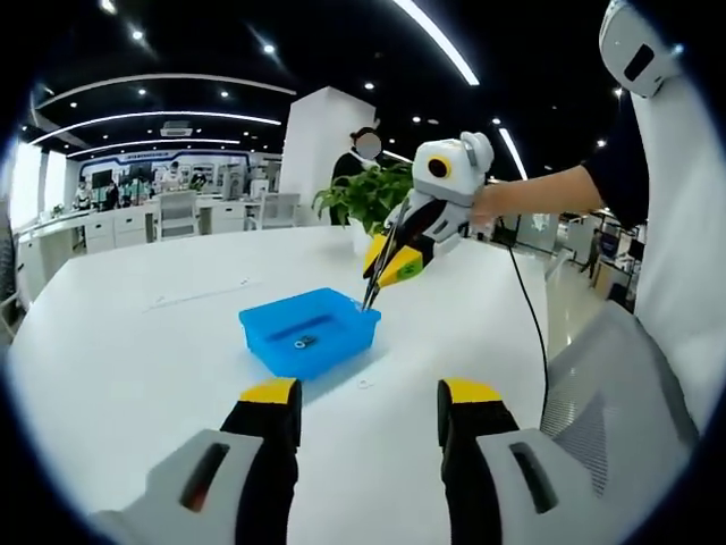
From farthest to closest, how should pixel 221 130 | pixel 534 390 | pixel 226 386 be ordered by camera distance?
pixel 221 130, pixel 534 390, pixel 226 386

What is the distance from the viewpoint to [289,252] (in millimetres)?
773

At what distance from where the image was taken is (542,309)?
55.9 centimetres

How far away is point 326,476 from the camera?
0.484 ft

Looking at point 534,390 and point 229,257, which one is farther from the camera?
point 229,257

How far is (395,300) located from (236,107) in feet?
16.78

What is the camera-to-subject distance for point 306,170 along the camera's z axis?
3.15m

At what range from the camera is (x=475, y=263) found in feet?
3.22

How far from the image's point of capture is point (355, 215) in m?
0.70

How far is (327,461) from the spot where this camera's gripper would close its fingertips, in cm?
12.6

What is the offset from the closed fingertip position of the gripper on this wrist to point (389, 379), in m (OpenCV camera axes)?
(0.024, 0.077, 0.168)

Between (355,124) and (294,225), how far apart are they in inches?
77.36

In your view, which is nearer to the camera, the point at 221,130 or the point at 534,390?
the point at 534,390

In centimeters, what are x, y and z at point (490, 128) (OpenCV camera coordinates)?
(226.9, -267.3, 342.0)

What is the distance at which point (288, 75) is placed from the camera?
2.50m

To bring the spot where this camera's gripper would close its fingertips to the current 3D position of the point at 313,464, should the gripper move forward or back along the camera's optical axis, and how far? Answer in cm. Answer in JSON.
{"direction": "forward", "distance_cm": 4.1}

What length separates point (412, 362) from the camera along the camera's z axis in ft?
1.05

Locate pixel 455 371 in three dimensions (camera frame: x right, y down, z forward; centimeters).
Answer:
(12.6, 14.1, 30.8)

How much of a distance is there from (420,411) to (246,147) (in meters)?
6.60

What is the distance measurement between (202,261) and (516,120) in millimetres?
4493

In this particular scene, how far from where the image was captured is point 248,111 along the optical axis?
142.94 inches

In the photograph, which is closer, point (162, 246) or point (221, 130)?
point (162, 246)

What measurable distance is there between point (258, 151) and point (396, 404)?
6.60 meters

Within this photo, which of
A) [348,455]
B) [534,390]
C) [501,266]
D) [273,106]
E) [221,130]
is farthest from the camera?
[221,130]

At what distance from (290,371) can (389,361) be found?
0.480 ft

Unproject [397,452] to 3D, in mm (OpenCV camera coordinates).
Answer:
(28, 171, 181)

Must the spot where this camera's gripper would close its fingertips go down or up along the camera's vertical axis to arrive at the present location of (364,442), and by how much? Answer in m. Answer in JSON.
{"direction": "down", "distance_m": 0.105}
